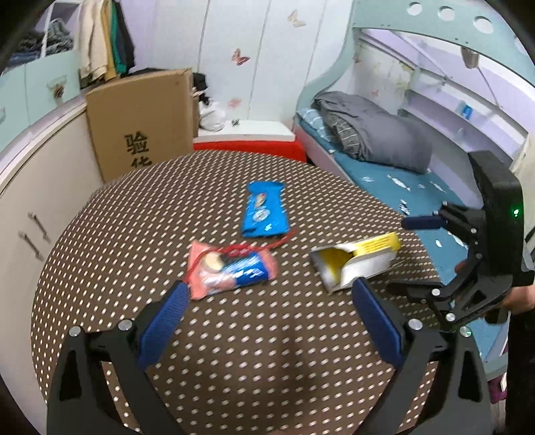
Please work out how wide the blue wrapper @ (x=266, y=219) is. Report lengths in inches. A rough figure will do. 2 inches
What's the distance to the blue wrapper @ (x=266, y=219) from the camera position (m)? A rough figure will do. I'd say 0.25 metres.
